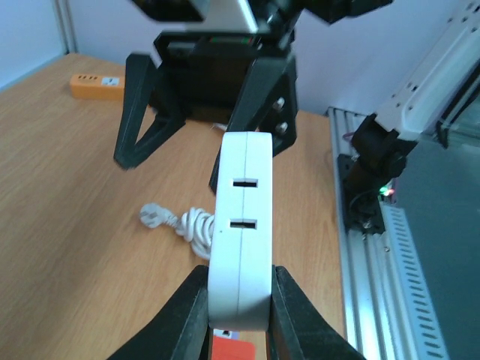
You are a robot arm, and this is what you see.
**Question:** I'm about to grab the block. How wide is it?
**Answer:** 1.6 cm

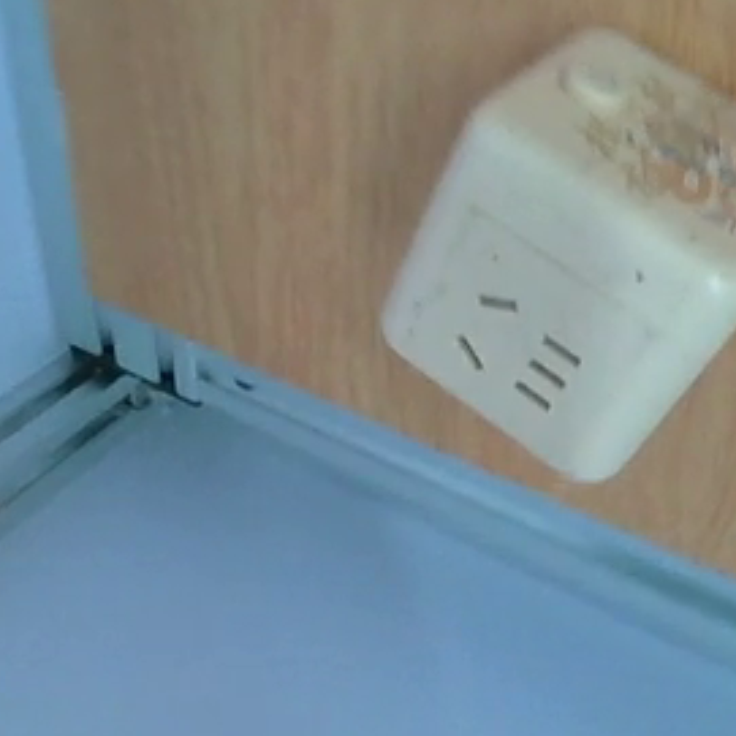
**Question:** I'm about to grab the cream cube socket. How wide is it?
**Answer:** 5.5 cm

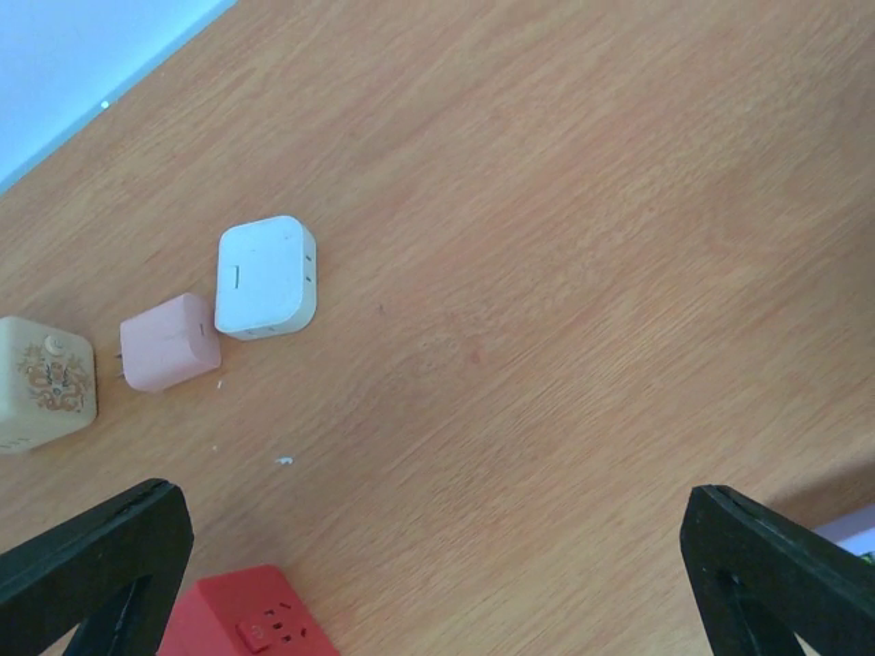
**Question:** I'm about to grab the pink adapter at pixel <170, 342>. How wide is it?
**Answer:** 4.8 cm

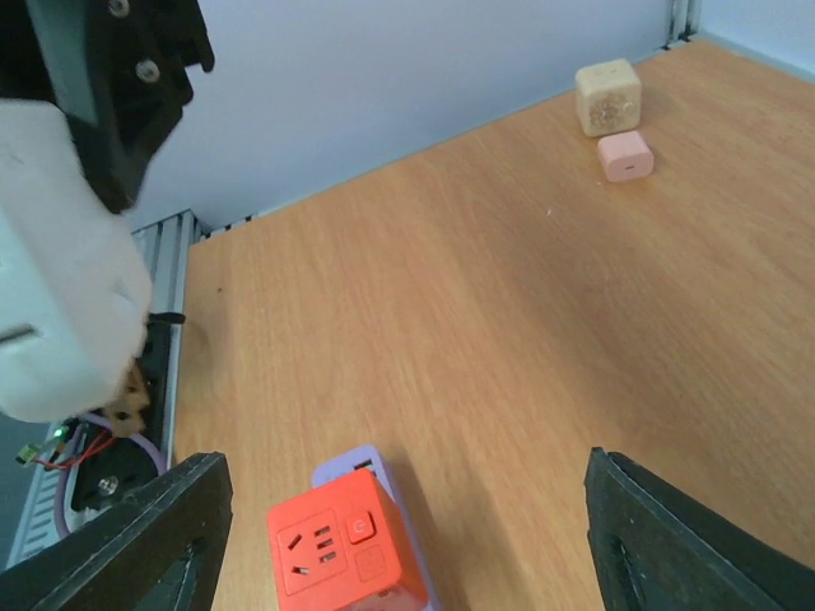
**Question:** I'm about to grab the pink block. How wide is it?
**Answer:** 4.6 cm

